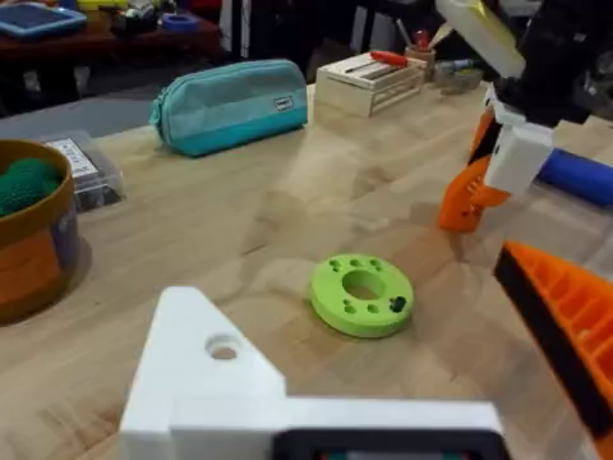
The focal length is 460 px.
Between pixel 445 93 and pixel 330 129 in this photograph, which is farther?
pixel 445 93

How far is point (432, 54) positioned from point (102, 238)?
71.9 cm

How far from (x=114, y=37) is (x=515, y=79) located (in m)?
1.323

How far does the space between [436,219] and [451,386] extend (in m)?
0.229

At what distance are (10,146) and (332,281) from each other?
0.299 m

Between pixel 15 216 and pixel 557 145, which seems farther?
pixel 557 145

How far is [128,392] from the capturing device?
1.027 ft

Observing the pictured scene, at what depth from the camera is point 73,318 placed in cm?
35.8

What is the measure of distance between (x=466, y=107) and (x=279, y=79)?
0.385 m

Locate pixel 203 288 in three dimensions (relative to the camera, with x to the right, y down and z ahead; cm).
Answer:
(-9.0, 5.1, 40.1)

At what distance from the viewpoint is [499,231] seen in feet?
1.721

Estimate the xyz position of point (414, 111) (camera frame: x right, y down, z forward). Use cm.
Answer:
(18.2, -20.1, 80.3)

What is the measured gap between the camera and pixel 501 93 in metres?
0.406

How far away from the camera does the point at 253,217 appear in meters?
0.498

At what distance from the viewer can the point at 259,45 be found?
7.952 feet

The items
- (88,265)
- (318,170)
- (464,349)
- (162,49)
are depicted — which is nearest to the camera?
(464,349)

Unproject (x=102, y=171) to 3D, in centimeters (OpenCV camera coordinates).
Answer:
(-21.6, -6.2, 48.3)

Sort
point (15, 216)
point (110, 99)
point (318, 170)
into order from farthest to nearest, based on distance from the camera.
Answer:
point (110, 99) > point (318, 170) > point (15, 216)

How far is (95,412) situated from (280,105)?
46.8 centimetres

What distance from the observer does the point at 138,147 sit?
60.4 centimetres

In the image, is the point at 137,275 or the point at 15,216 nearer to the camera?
the point at 15,216

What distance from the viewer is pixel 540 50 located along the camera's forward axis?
380 mm

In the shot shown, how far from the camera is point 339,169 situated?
607 millimetres
